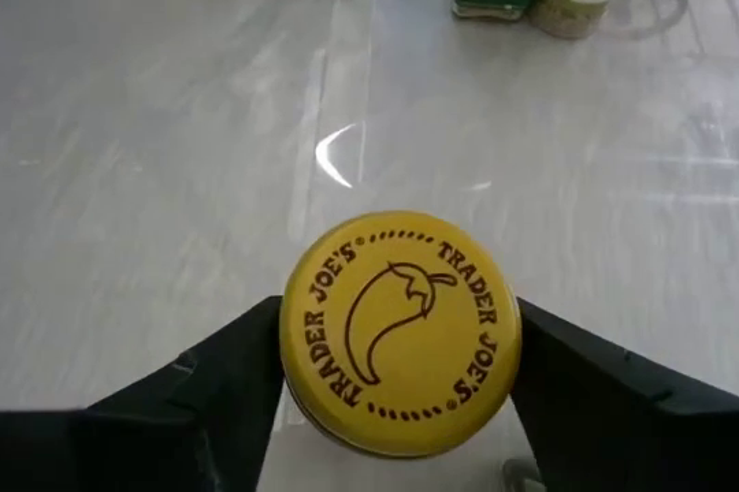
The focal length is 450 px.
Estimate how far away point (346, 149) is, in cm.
23.1
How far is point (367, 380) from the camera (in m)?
0.08
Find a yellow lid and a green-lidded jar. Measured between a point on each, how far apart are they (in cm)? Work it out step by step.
Yellow lid: at (398, 316), depth ≈ 8.7 cm
Green-lidded jar: at (575, 21), depth ≈ 25.1 cm
Difference in the image plane ≈ 18.2 cm
Depth difference = 25.1 - 8.7 = 16.4 cm
Distance = √(difference in the image plane² + depth difference²) = √(18.2² + 16.4²) = 24.5 cm
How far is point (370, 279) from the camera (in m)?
0.09
